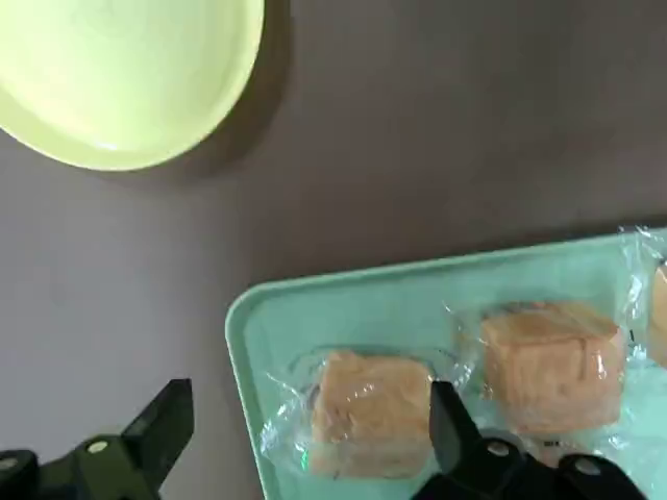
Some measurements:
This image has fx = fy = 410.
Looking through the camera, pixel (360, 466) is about 27.4 cm away.
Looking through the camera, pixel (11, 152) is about 25.5 cm away.
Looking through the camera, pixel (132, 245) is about 27.0 cm away.
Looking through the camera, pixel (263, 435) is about 30.3 cm away.
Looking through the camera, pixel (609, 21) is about 23.5 cm away.
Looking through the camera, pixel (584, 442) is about 30.4 cm away.
